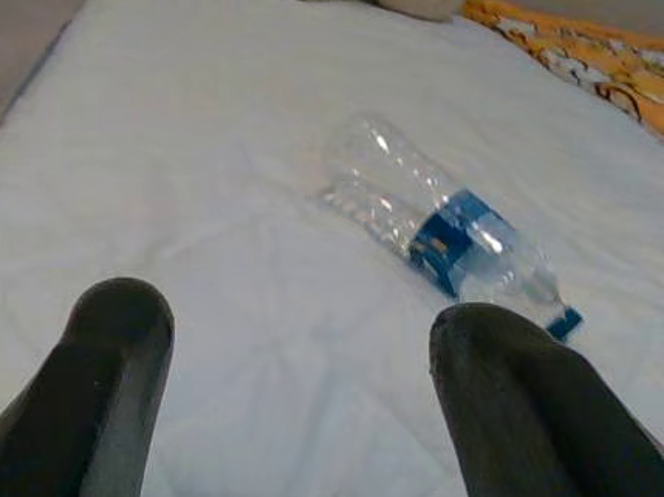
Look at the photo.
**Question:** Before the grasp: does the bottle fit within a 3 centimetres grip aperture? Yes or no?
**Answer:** no

